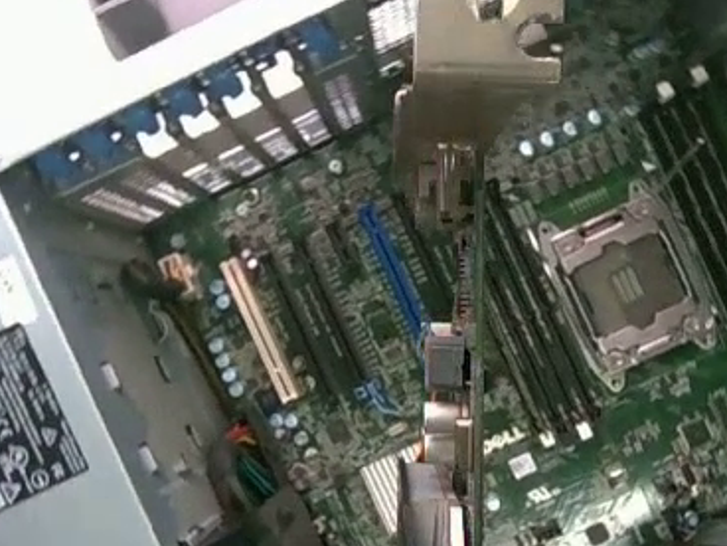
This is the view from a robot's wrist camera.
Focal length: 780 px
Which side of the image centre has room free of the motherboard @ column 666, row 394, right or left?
Left.
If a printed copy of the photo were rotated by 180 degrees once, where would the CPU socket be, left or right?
Left.
